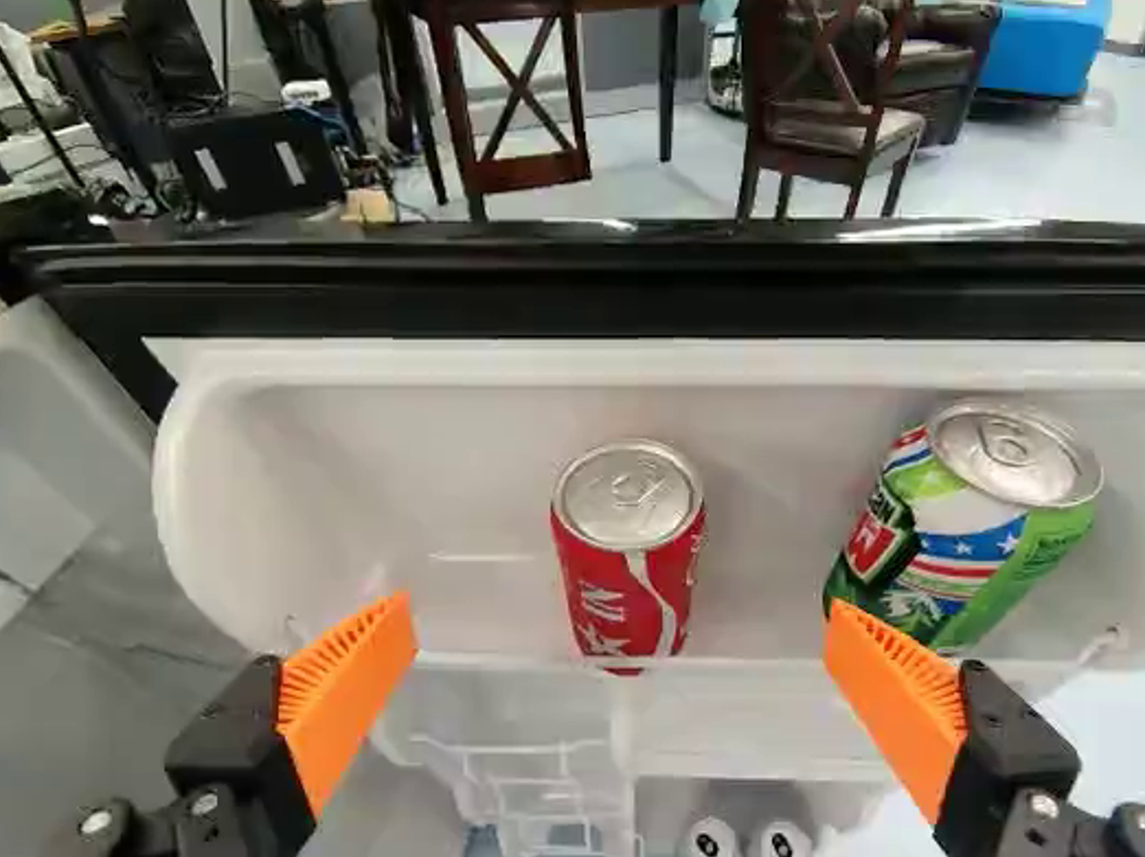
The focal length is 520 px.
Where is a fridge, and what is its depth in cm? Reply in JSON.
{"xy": [363, 408], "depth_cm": 21.0}
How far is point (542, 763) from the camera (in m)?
0.369
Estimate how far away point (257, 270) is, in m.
0.167
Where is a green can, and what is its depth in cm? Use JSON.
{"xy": [985, 489], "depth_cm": 16.3}
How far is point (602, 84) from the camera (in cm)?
314.6
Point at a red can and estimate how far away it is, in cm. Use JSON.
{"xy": [630, 505], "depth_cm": 18.5}
